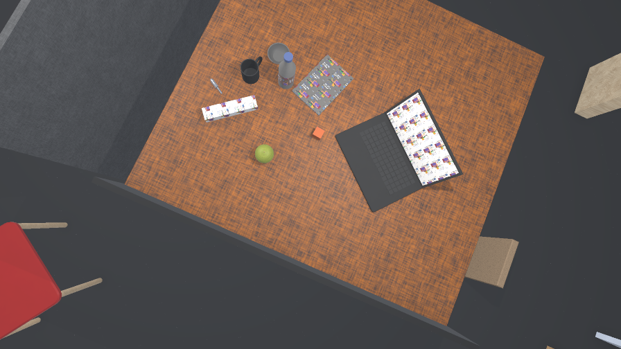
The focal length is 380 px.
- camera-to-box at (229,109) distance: 1.41 m
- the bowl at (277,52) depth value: 1.48 m
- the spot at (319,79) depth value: 1.48 m
